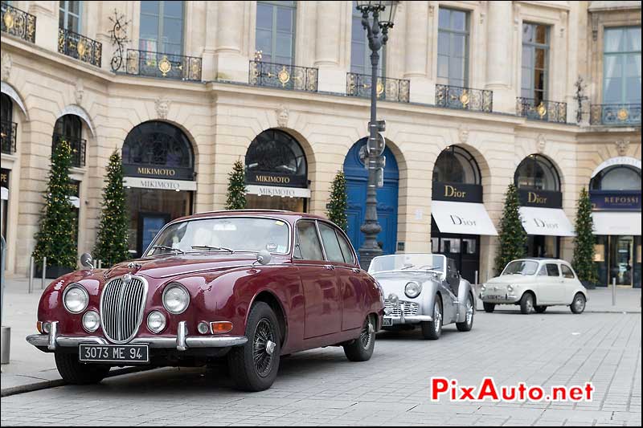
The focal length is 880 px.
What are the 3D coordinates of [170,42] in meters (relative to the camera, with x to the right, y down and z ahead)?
(-5.58, -6.34, 32.66)

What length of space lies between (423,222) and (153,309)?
28.4 m

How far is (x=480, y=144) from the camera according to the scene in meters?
37.1

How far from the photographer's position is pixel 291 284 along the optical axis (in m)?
8.93

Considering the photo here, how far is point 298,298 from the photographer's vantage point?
9.03m

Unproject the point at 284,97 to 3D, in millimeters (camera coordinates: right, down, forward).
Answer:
(-1402, -4372, 33062)

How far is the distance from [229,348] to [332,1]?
92.3 feet

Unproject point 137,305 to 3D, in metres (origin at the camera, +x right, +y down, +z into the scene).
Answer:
(-1.65, 0.82, 7.86)

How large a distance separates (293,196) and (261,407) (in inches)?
1036

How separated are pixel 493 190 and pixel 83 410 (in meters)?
31.7

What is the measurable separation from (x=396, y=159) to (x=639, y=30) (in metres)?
13.9

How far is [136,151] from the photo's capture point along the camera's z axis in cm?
3180

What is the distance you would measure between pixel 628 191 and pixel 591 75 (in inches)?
224

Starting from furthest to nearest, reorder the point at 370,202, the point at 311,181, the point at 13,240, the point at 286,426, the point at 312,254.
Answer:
the point at 311,181
the point at 13,240
the point at 370,202
the point at 312,254
the point at 286,426

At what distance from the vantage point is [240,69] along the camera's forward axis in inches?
1277

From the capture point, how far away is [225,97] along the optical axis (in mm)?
32125

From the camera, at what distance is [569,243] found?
132 feet

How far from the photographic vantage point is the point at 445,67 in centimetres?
3750

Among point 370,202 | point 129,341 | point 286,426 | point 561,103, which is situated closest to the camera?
point 286,426

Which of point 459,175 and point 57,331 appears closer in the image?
point 57,331

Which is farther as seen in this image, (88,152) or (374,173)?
(88,152)

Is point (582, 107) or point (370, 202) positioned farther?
point (582, 107)

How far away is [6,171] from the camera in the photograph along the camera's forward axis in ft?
87.0
